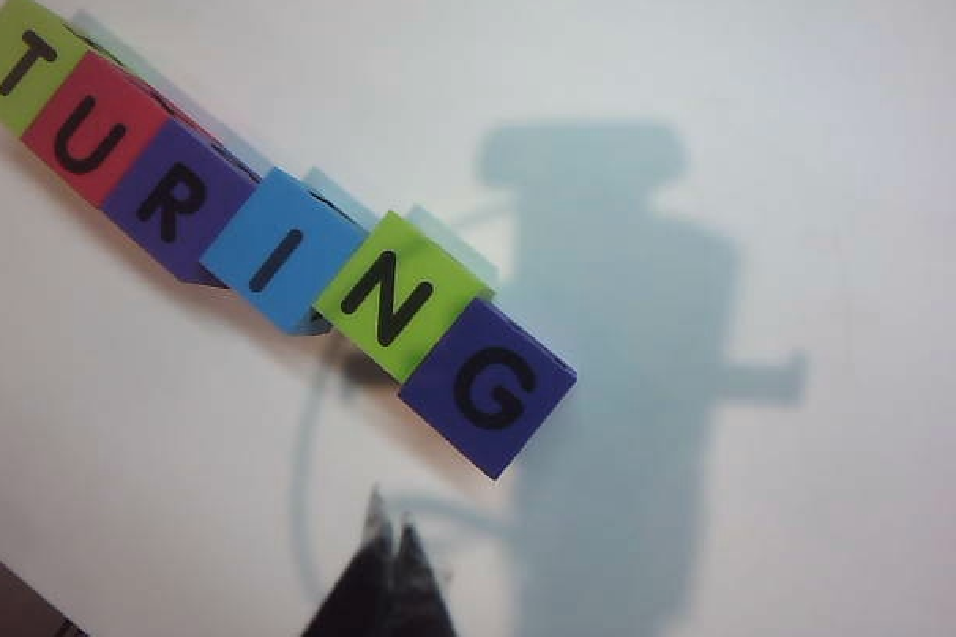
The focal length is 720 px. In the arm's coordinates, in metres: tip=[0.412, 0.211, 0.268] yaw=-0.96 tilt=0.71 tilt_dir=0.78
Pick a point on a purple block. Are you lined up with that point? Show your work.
Purple block: at (488, 383)
Spot straight below the gripper: (507, 430)
Gap right in the image: about -0.007 m
Gap up in the image: about 0.017 m
Image right, in the arm's axes = (cos(yaw), sin(yaw)) = (cos(-0.96), sin(-0.96)) = (0.574, -0.819)
Image up, in the arm's axes = (-sin(yaw), cos(yaw)) = (0.819, 0.574)
Move = gap right * image right + gap up * image up = -0.007 * (0.574, -0.819) + 0.017 * (0.819, 0.574) = (0.010, 0.015) m
Goal = tip + move = (0.412, 0.211) + (0.010, 0.015) = (0.422, 0.226) m
Distance to move = sqrt(0.010^2 + 0.015^2) = 0.018 m
Lined up (within 0.02 m)? 0.018 < 0.02, so yes
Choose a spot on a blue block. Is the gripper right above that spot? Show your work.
Blue block: at (284, 246)
Spot straight below the gripper: (507, 430)
Gap right in the image: about -0.091 m
Gap up in the image: about 0.070 m
Image right, in the arm's axes = (cos(yaw), sin(yaw)) = (cos(-0.96), sin(-0.96)) = (0.574, -0.819)
Image up, in the arm's axes = (-sin(yaw), cos(yaw)) = (0.819, 0.574)
Move = gap right * image right + gap up * image up = -0.091 * (0.574, -0.819) + 0.070 * (0.819, 0.574) = (0.005, 0.115) m
Goal = tip + move = (0.412, 0.211) + (0.005, 0.115) = (0.417, 0.326) m
Distance to move = sqrt(0.005^2 + 0.115^2) = 0.115 m
Lined up (within 0.02 m)? 0.115 >= 0.02, so no
